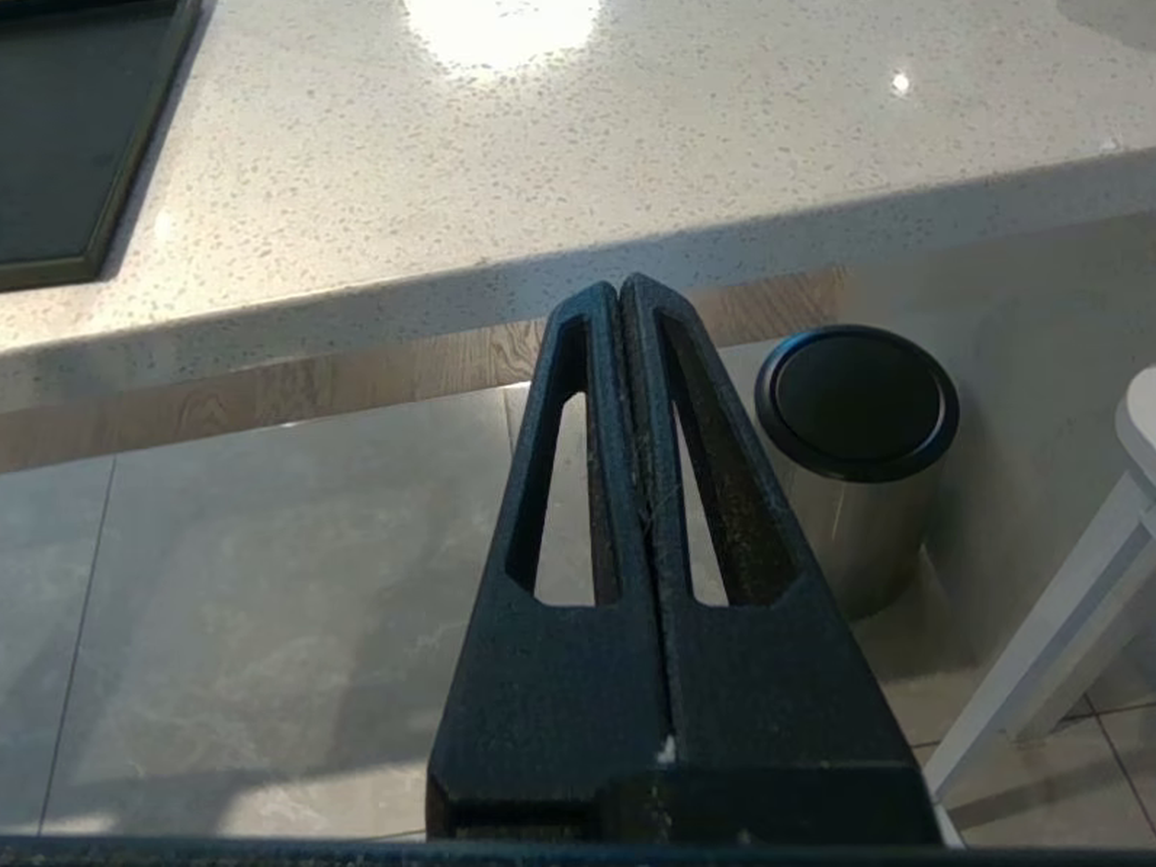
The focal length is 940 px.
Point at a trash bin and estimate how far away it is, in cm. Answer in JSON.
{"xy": [854, 392], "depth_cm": 96.6}
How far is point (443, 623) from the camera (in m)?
1.170
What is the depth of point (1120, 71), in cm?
42.2
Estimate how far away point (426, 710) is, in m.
1.097
